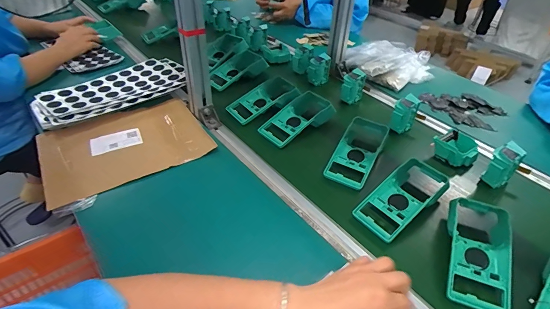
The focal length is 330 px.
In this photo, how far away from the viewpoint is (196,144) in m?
0.73

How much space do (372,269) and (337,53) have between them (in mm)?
772

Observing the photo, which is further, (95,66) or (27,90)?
(95,66)

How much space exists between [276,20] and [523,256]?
1184 mm

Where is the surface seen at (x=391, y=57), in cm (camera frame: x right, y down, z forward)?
(33.7, -28.2, 96.9)

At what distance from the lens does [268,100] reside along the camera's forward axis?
2.841 ft

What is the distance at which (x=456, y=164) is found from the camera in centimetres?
70.4

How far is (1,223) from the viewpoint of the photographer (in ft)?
4.82

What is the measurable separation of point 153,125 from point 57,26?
69.4cm

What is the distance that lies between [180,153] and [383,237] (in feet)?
1.41

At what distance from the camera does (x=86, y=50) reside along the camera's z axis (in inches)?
41.53

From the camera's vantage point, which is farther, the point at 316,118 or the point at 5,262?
the point at 5,262

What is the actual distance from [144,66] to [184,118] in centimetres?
23.4

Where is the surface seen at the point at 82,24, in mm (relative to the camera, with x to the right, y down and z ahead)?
(-625, -423, 1083)

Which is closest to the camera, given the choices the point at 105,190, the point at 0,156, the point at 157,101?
the point at 105,190

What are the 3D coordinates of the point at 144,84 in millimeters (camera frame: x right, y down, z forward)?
(-332, -178, 851)

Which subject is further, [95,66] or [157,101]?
[95,66]

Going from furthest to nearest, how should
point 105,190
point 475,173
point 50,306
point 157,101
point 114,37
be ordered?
point 114,37 → point 157,101 → point 475,173 → point 105,190 → point 50,306

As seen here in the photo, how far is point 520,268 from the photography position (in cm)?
55.1

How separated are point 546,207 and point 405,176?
0.27 metres

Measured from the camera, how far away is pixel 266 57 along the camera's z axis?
3.709 ft

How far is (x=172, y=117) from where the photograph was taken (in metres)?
0.81

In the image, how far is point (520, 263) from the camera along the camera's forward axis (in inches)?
21.93
